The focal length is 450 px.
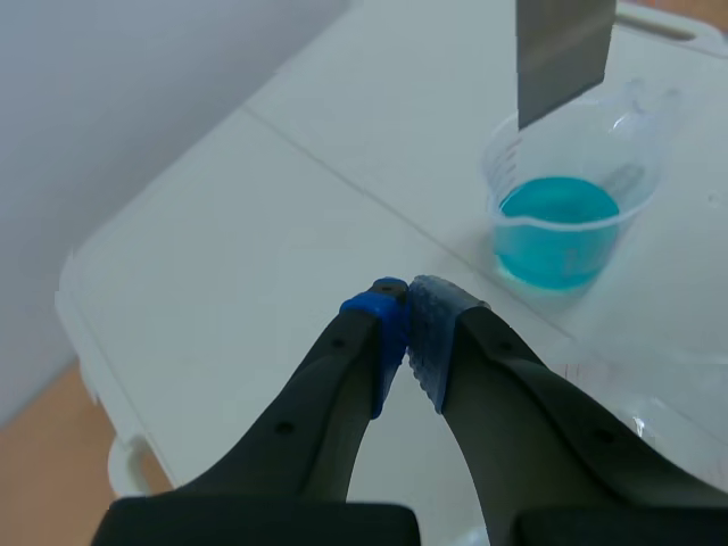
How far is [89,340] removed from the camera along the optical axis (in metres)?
0.383

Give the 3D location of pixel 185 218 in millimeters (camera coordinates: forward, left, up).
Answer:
(421, 171, 59)

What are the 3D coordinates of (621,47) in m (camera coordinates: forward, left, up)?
(0.369, -0.212, 0.196)

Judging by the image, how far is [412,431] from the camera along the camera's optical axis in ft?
0.914

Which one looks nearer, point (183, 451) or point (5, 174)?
point (183, 451)

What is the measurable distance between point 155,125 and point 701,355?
0.608 metres

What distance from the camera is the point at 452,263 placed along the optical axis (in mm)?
322

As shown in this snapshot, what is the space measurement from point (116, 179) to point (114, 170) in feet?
0.042

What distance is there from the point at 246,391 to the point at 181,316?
3.78 inches

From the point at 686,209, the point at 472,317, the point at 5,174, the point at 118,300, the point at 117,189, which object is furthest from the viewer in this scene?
the point at 117,189

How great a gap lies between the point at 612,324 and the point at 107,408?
369 millimetres

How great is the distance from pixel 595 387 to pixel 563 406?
0.216 meters

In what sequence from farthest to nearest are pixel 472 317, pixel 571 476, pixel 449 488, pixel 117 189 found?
pixel 117 189
pixel 449 488
pixel 472 317
pixel 571 476

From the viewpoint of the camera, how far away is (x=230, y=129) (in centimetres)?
46.2

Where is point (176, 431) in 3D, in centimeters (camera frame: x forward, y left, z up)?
(32.1, 13.8, -10.8)

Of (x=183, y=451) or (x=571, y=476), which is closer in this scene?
(x=571, y=476)

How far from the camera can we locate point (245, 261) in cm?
37.8

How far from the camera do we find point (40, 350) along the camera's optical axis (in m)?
0.623

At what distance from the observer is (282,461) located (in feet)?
0.212

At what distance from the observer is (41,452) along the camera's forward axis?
0.612 m

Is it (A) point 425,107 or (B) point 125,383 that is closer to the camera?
(B) point 125,383

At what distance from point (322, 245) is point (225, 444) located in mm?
164

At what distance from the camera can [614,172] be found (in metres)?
0.277
